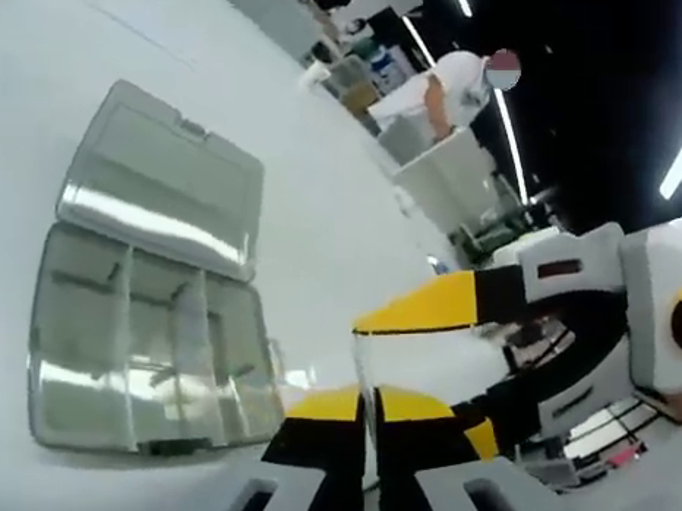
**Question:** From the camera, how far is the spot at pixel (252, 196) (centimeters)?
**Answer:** 27.1 cm.

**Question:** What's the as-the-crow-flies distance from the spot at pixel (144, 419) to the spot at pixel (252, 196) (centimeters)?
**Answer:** 20.4 cm.

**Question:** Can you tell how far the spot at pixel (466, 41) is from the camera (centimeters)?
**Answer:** 355.5 cm.

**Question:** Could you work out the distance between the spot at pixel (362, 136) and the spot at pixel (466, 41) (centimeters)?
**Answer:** 399.4 cm.

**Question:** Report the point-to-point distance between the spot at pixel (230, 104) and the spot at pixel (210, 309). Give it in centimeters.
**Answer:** 35.8 cm.

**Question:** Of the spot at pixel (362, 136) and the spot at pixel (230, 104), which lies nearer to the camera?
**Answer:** The spot at pixel (230, 104).

